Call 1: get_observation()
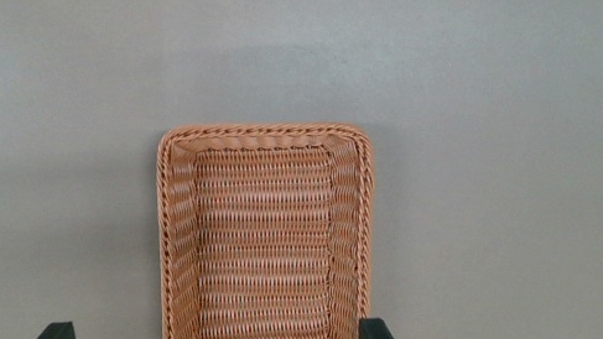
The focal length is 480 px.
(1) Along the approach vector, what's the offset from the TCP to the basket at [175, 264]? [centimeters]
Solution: about 39.4 cm
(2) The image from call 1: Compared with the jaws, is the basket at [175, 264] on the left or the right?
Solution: left
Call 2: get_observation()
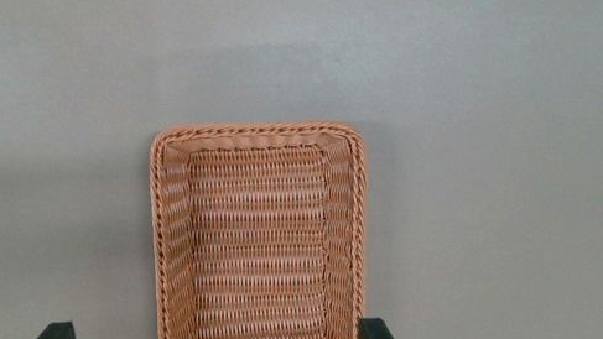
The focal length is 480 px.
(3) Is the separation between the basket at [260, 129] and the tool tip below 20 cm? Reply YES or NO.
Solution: NO
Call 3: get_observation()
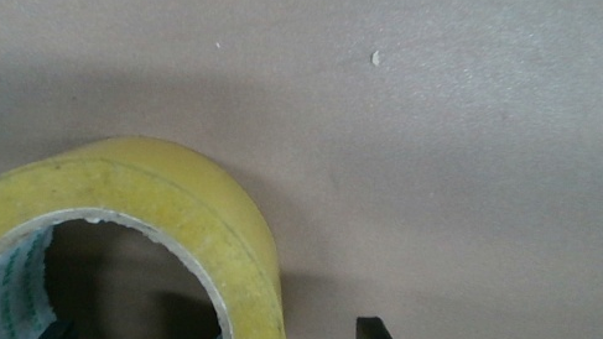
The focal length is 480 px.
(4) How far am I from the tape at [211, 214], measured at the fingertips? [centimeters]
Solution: about 5.8 cm
